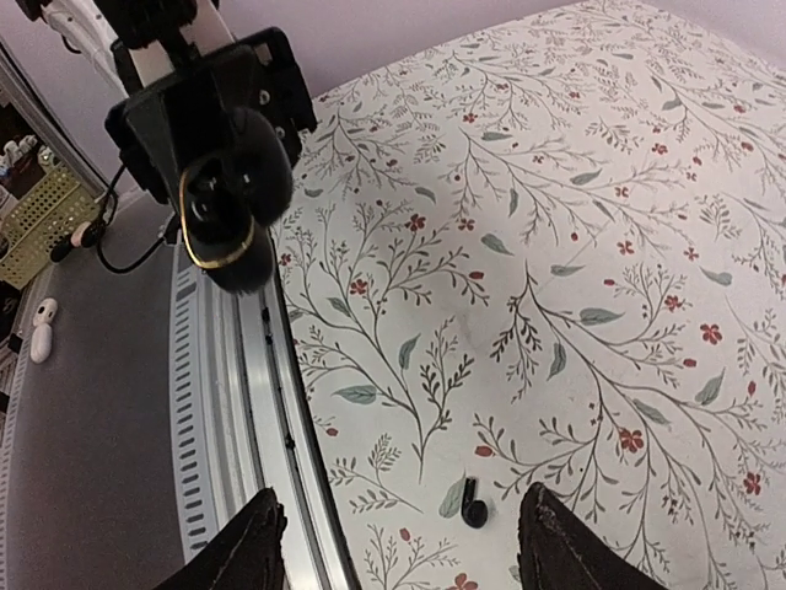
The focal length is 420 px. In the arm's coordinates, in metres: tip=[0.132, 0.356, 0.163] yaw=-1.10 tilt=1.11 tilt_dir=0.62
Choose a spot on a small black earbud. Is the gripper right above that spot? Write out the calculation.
Small black earbud: at (475, 511)
Where the gripper would land: (479, 535)
Gap right in the image ≈ 0.001 m
Gap up in the image ≈ 0.014 m
Image right, in the arm's axes = (cos(yaw), sin(yaw)) = (cos(-1.10), sin(-1.10)) = (0.454, -0.891)
Image up, in the arm's axes = (-sin(yaw), cos(yaw)) = (0.891, 0.454)
Move = gap right · image right + gap up · image up = 0.001 · (0.454, -0.891) + 0.014 · (0.891, 0.454) = (0.013, 0.005) m
Target = tip + move = (0.132, 0.356) + (0.013, 0.005) = (0.145, 0.361) m
Distance to move = √(0.013² + 0.005²) = 0.014 m
Lined up (within 0.02 m)? 0.014 < 0.02, so yes
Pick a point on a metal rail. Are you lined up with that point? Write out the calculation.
Metal rail: at (235, 407)
Where the gripper would land: (479, 535)
Gap right in the image ≈ -0.181 m
Gap up in the image ≈ 0.102 m
Image right, in the arm's axes = (cos(yaw), sin(yaw)) = (cos(-1.10), sin(-1.10)) = (0.454, -0.891)
Image up, in the arm's axes = (-sin(yaw), cos(yaw)) = (0.891, 0.454)
Move = gap right · image right + gap up · image up = -0.181 · (0.454, -0.891) + 0.102 · (0.891, 0.454) = (0.009, 0.208) m
Target = tip + move = (0.132, 0.356) + (0.009, 0.208) = (0.141, 0.564) m
Distance to move = √(0.009² + 0.208²) = 0.208 m
Lined up (within 0.02 m)? 0.208 ≥ 0.02, so no
